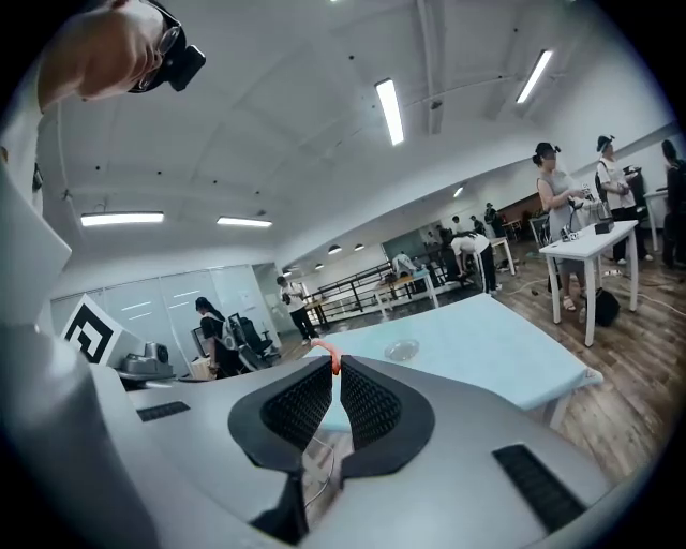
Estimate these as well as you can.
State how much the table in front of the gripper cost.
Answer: I can't tell the table's price from a photo.
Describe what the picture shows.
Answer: A wide-angle view past a gripper's dark jaws shows a light-blue-topped table in a large white room, with several people standing or working at other tables.
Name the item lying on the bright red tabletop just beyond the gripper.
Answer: The tabletop is light blue, not red; a clear, round dish is on it.
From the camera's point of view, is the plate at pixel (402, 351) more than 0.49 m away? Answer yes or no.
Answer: yes
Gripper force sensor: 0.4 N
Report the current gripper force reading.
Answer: 0.4 N
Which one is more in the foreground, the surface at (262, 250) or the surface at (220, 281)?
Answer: the surface at (220, 281)
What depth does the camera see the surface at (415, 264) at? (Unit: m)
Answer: about 2.79 m
